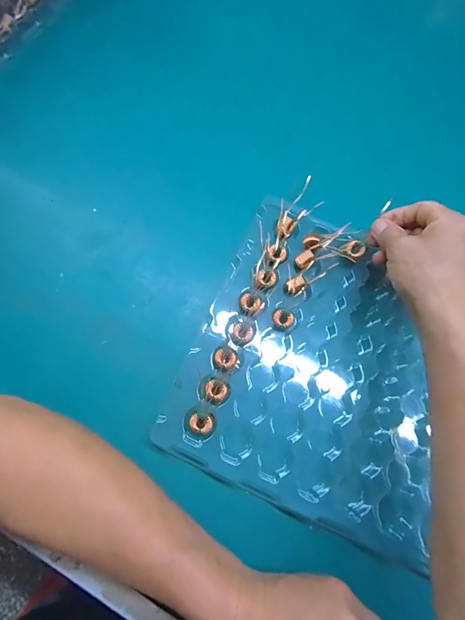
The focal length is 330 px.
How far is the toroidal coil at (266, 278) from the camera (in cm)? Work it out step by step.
Endpoints: (255, 279), (277, 279)
Real size ~ 2.3 cm
Size in pixels = 277 - 255 = 22 px
Depth = focal length * real size / size in pixels = 330 * 2.3 / 22 = 34.5 cm
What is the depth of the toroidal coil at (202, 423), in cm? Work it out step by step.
Endpoints: (187, 423), (214, 423)
Real size ~ 2.4 cm
Size in pixels = 214 - 187 = 27 px
Depth = focal length * real size / size in pixels = 330 * 2.4 / 27 = 29.3 cm
